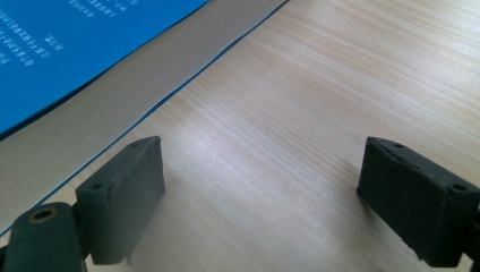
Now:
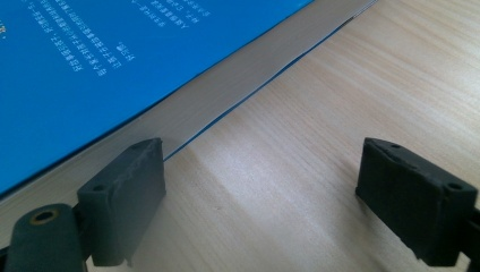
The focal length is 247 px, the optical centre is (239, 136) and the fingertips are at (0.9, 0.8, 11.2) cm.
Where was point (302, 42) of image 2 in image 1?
[238, 24]
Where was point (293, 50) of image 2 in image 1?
[230, 32]
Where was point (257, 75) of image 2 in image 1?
[198, 59]
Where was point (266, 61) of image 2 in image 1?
[204, 45]
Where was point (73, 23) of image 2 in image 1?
[1, 20]
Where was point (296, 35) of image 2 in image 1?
[230, 18]
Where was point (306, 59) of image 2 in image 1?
[246, 41]
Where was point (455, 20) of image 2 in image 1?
out of view
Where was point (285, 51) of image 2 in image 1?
[223, 34]
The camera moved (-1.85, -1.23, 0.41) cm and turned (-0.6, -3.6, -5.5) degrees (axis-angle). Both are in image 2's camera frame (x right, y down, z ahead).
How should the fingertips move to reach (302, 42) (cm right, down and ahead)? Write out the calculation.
Match in image 1: (238, 24)
Lens distortion: small
Corrected for the turn = (238, 24) rotated by (0.6, 3.6, 5.5) degrees = (265, 22)
Disparity in x = 265 − 302 = -37 px
Pixels from centre = 265 − 239 = 26 px
Depth = (focal length × move right − pixels from centre × move ahead) / disparity = (247 × (-1.85) − 26 × 0.41) / (-37) = (-456.95 − 10.66) / (-37) = -467.61 / (-37) = 12.6 cm
Right of the camera = (x − centre x) × depth / focal length = (302 − 239) × 12.6 / 247 = 3.2 cm
Down from the camera = (y − centre y) × depth / focal length = (42 − 136) × 12.6 / 247 = -4.8 cm
From the fingertips = (right, down, depth) − fingertips = (3.2, -4.8, 12.6) − (0.9, 0.8, 11.2) = (2.3, -5.6, 1.4) cm
Between the fingers? no
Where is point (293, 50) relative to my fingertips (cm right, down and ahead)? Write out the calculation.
Match in image 1: (230, 32)
Lens distortion: small
Corrected for the turn = (230, 32) rotated by (0.6, 3.6, 5.5) degrees = (256, 29)
Disparity in x = 256 − 293 = -37 px
Pixels from centre = 256 − 239 = 17 px
Depth = (focal length × move right − pixels from centre × move ahead) / disparity = (247 × (-1.85) − 17 × 0.41) / (-37) = (-456.95 − 6.97) / (-37) = -463.92 / (-37) = 12.5 cm
Right of the camera = (x − centre x) × depth / focal length = (293 − 239) × 12.5 / 247 = 2.7 cm
Down from the camera = (y − centre y) × depth / focal length = (50 − 136) × 12.5 / 247 = -4.4 cm
From the fingertips = (right, down, depth) − fingertips = (2.7, -4.4, 12.5) − (0.9, 0.8, 11.2) = (1.8, -5.2, 1.3) cm
Between the fingers? no
